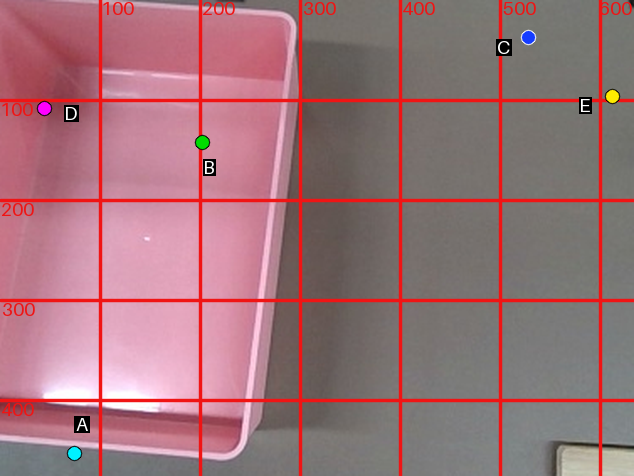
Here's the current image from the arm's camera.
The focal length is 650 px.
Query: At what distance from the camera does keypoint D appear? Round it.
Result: 59 cm.
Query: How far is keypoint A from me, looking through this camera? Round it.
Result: It's roughly 53 cm from the lens.
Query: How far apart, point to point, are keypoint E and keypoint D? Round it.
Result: It comes to 50 cm.
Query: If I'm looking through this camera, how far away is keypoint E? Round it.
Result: Close to 55 cm.
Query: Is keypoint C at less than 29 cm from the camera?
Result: No.
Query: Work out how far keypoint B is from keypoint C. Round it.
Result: Roughly 31 cm in a straight line.
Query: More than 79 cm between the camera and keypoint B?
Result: No.
